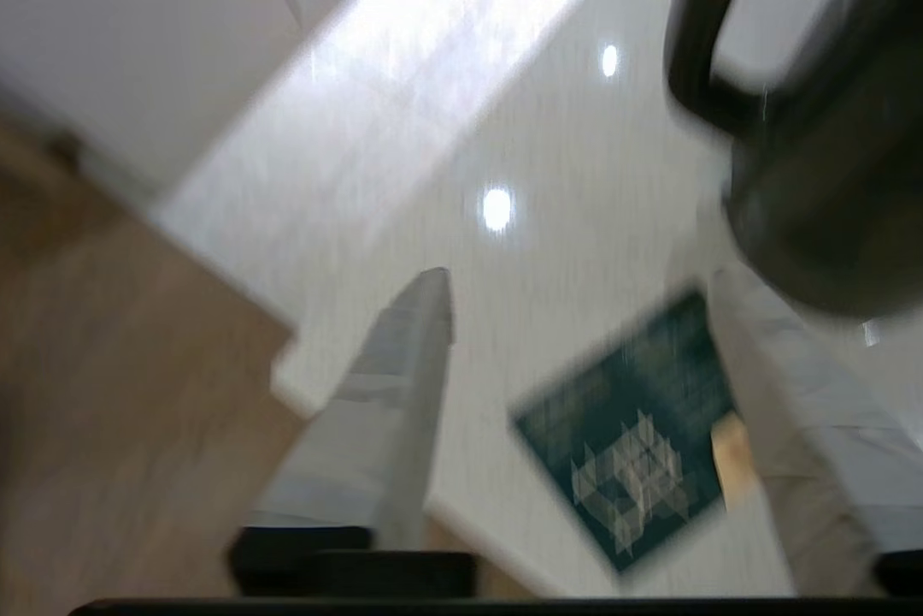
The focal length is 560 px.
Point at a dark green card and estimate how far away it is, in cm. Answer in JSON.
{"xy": [615, 429], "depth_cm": 31.7}
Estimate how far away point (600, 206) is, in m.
0.359
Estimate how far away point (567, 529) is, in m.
0.302
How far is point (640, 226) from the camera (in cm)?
35.5
